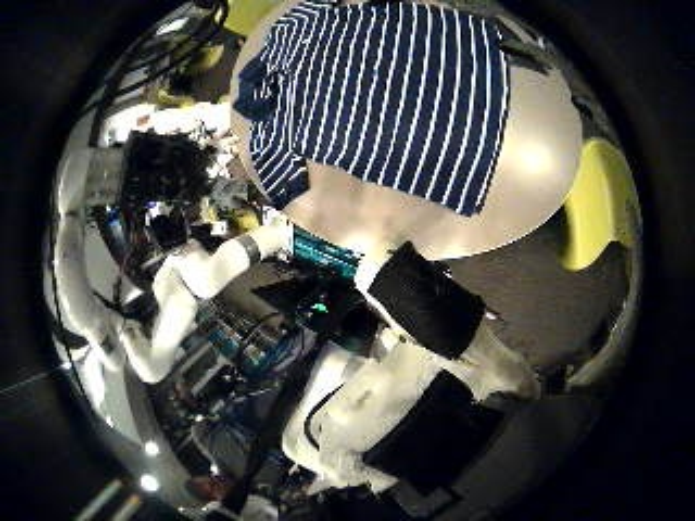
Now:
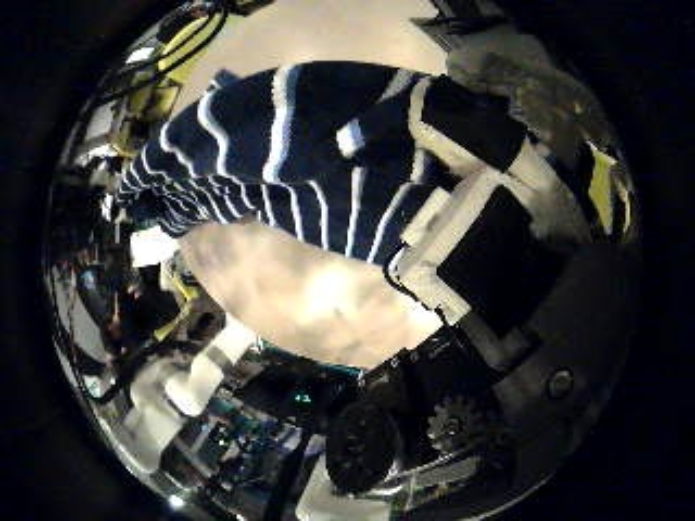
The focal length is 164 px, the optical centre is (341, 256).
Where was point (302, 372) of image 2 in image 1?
[328, 278]
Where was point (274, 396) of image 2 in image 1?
[294, 299]
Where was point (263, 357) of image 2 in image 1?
[290, 266]
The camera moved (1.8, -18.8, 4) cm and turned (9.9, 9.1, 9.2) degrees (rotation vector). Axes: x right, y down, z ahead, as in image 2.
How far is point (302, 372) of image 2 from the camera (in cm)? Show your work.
Match in image 1: (328, 278)
Lens distortion: too large to triangulate
Depth ≈ 41.9 cm
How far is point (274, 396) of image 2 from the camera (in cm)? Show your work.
Match in image 1: (294, 299)
Lens distortion: too large to triangulate
Depth ≈ 37.1 cm
